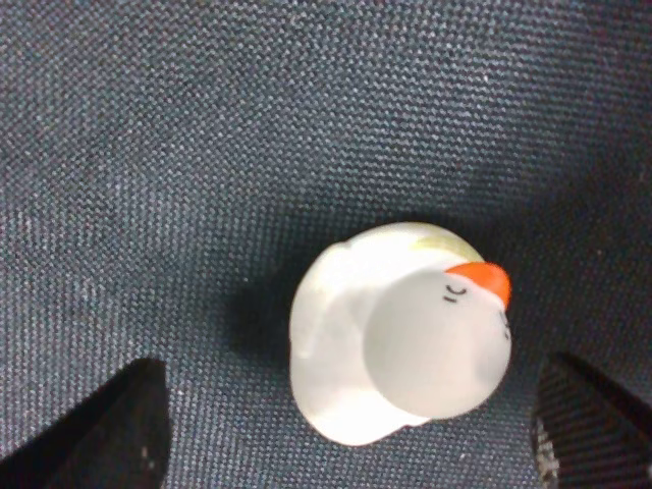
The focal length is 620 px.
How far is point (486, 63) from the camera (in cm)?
13.0
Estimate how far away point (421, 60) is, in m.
0.130
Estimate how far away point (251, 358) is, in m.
0.154
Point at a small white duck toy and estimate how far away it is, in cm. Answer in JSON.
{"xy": [397, 341], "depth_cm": 11.2}
